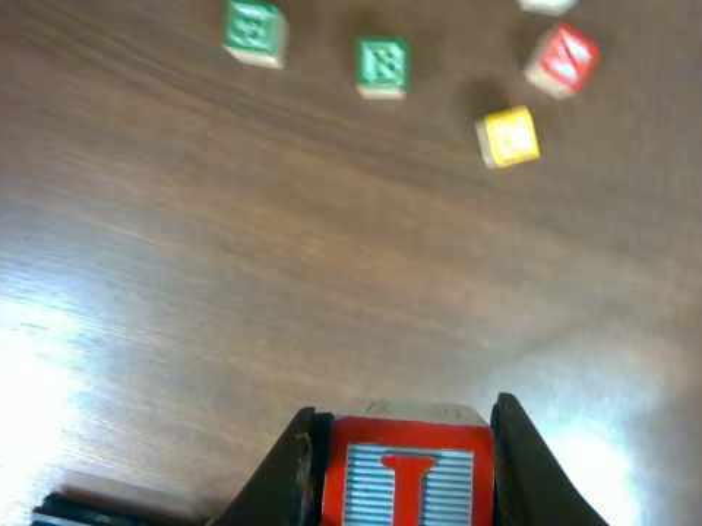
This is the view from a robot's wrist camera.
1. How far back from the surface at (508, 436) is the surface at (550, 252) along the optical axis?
It's 10.8 inches deeper.
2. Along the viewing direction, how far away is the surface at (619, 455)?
Somewhere near 14.9 inches.
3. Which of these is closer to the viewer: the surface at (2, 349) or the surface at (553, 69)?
The surface at (553, 69) is closer to the camera.
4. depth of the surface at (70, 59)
Close to 13.3 inches.
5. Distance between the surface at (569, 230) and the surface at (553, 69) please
Best guess: 4.6 inches.
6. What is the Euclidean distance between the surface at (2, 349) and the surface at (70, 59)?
approx 8.5 inches
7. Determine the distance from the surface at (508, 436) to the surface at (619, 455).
They're about 15.1 inches apart.
